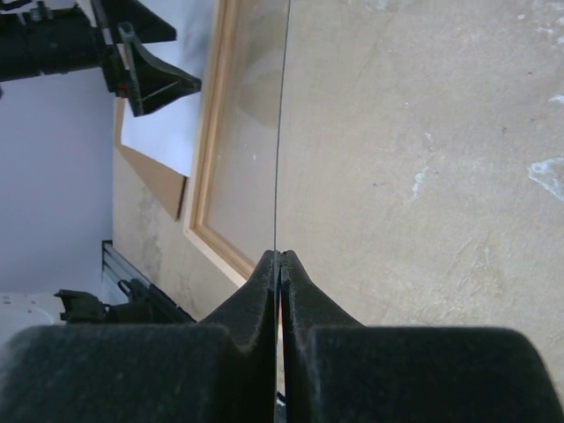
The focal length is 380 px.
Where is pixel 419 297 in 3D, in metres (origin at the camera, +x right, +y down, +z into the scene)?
(0.094, 0.059, 0.260)

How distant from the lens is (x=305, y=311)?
8.5 cm

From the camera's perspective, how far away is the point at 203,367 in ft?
0.104

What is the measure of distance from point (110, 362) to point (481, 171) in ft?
0.779

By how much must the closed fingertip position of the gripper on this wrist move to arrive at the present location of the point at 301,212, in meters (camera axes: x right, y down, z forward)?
(0.019, -0.016, 0.197)

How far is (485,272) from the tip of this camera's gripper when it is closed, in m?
0.145

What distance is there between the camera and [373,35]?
0.278m

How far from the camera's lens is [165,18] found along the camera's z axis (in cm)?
54.0

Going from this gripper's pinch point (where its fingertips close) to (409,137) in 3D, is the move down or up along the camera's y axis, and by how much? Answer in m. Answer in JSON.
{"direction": "up", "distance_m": 0.068}

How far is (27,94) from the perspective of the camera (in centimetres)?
68.1

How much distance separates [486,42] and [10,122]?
755mm

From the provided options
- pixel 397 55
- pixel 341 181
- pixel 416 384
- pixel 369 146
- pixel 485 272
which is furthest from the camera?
pixel 341 181

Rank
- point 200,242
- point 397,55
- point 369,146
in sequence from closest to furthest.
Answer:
1. point 397,55
2. point 369,146
3. point 200,242

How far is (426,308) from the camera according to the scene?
0.841 feet

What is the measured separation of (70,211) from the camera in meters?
0.770

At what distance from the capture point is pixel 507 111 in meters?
0.213

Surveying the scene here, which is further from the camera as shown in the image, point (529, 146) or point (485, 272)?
point (485, 272)

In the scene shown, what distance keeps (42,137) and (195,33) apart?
421 millimetres

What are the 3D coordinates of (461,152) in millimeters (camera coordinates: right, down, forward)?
(110, -36, 234)

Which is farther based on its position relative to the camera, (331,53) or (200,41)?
(200,41)

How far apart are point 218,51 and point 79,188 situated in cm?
50.5

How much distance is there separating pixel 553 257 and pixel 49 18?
43.6cm

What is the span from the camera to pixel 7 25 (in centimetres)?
33.9

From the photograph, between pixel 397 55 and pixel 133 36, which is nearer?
pixel 397 55

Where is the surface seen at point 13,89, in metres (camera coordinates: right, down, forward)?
(-0.469, -0.213, 0.666)

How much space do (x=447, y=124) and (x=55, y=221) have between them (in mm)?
762

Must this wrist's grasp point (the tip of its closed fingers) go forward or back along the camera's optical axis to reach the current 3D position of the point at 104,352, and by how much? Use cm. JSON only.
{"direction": "back", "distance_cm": 11.7}
